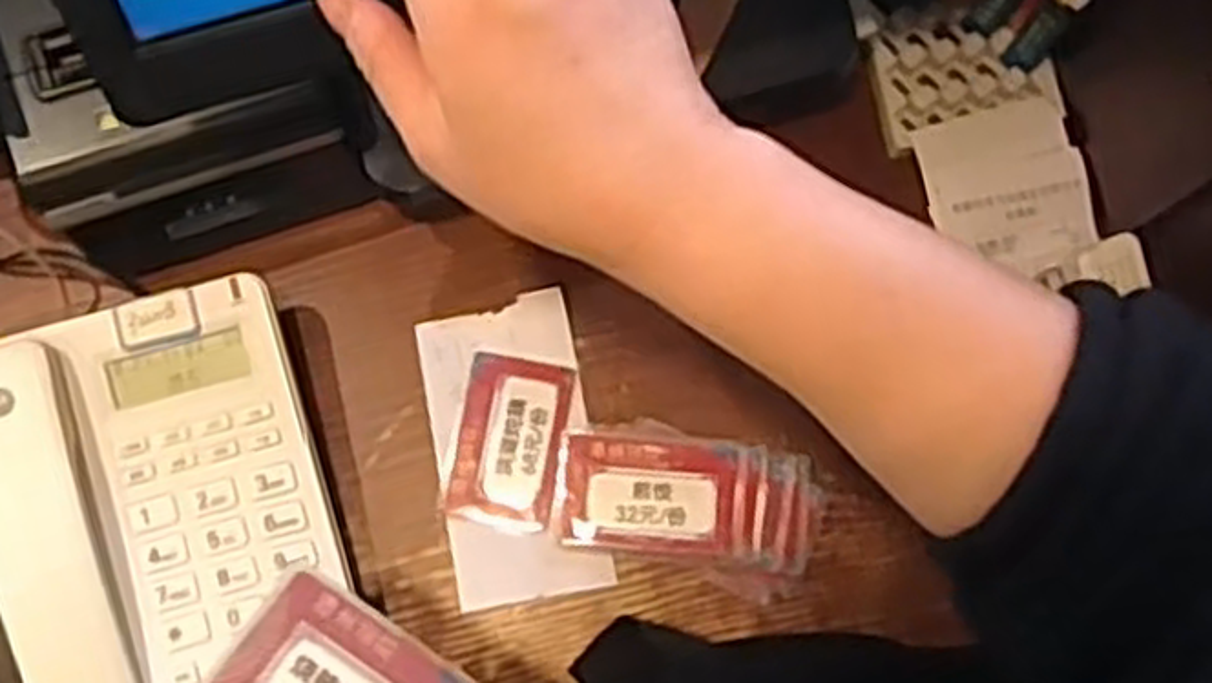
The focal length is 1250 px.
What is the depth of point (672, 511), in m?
0.618
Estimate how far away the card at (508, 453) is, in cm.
63.9
